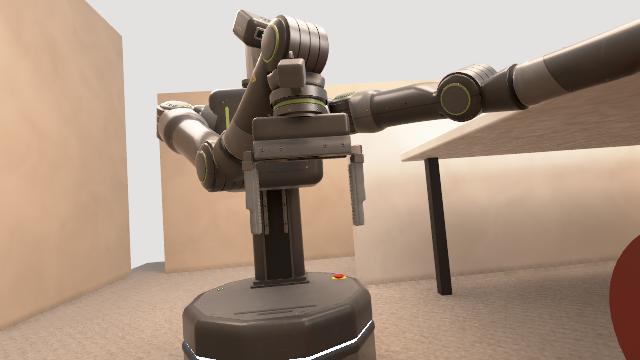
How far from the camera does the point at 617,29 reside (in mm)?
420

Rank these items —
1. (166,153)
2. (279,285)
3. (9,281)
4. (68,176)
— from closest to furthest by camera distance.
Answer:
(279,285)
(9,281)
(68,176)
(166,153)

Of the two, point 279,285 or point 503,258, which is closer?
point 279,285

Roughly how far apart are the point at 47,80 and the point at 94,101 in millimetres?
487

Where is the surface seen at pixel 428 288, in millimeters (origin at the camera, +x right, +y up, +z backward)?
(585, -585, -1766)

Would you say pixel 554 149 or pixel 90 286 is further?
pixel 90 286

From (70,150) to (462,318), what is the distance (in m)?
2.562

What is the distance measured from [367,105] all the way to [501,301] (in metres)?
1.220

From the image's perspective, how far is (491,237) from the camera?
2.008 meters

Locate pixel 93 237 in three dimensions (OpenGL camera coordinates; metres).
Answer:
(-1.667, -0.423, -2.413)

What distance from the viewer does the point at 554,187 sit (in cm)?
206.3

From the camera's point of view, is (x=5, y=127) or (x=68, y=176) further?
(x=68, y=176)

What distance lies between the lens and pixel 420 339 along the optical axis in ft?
3.776

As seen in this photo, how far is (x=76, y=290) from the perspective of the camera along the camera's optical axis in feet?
7.181

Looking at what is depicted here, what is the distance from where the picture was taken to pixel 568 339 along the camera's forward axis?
3.493 feet

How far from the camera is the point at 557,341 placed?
1057 mm

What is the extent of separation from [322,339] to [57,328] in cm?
158.3

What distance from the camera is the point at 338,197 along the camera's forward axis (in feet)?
9.851

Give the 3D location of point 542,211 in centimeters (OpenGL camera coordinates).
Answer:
(138.8, -19.6, -204.5)

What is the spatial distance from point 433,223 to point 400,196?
1.178ft

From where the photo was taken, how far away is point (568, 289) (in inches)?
61.62

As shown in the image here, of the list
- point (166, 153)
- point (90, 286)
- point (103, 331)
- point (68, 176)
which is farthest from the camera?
point (166, 153)

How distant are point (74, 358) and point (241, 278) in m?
1.226
